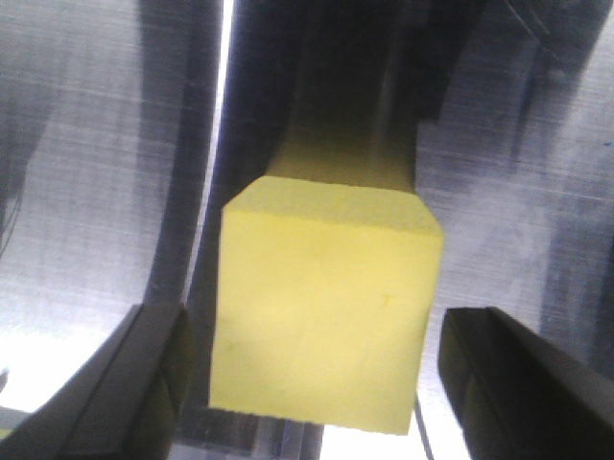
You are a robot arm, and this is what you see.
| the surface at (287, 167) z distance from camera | 7.1in |
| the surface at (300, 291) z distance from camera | 4.5in |
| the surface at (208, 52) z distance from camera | 6.8in |
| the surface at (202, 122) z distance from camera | 7.1in |
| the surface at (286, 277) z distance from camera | 4.6in |
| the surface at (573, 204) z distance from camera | 6.7in |
